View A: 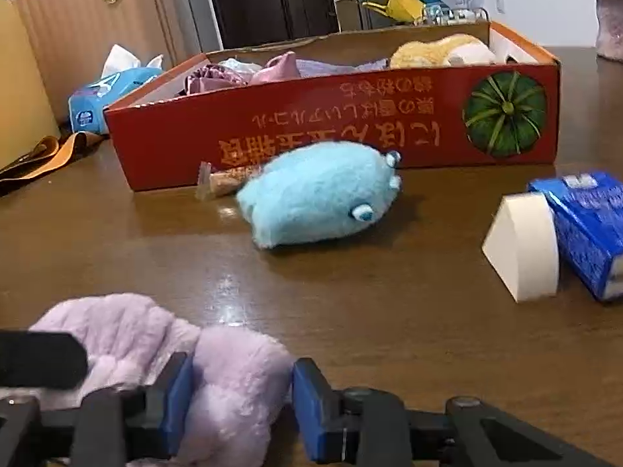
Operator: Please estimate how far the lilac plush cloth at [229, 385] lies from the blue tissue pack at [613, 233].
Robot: Close to 0.169 m.
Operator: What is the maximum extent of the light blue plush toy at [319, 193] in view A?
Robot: Looks like 0.092 m.
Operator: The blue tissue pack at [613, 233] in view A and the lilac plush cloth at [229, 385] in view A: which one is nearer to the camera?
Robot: The closer one is the lilac plush cloth.
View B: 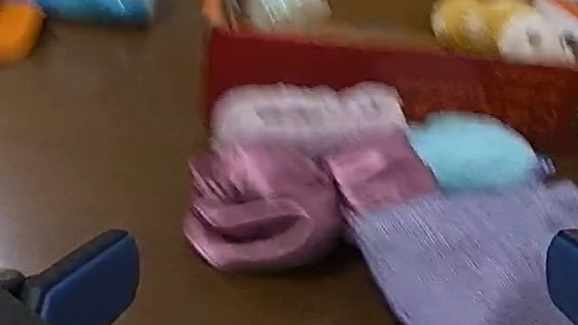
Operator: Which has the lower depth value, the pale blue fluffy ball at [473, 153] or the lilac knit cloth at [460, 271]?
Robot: The lilac knit cloth sits closer.
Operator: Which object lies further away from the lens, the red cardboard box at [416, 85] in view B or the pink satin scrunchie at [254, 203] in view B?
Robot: Farther: the red cardboard box
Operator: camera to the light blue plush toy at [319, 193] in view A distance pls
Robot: 0.250 m from the camera.
